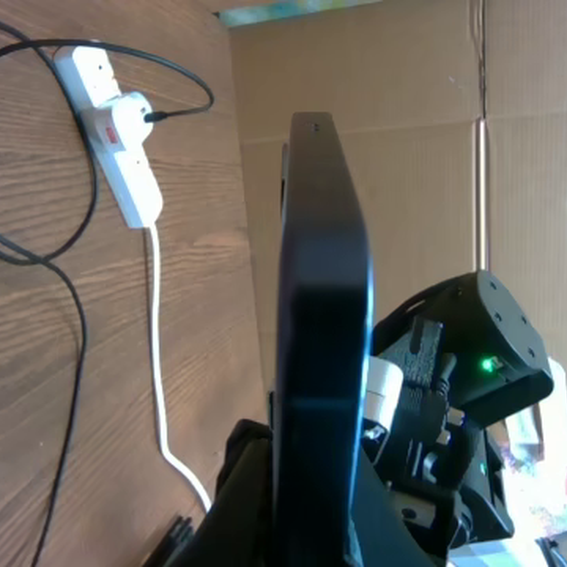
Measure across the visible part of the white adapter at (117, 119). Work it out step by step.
Physical span ~ 19.7 cm
Edges: (86, 47), (158, 213)
Span in the image = sqrt((158 - 86)**2 + (213 - 47)**2) = 181 px
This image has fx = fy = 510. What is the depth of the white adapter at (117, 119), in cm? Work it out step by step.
Distance = focal length * physical span / span in the image = 510 * 19.7 / 181 = 55.5 cm
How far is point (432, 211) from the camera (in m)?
0.923
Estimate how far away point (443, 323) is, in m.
0.251
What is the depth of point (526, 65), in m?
0.837
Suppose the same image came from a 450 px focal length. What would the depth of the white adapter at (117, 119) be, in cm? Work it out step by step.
Distance = focal length * physical span / span in the image = 450 * 19.7 / 181 = 49.0 cm
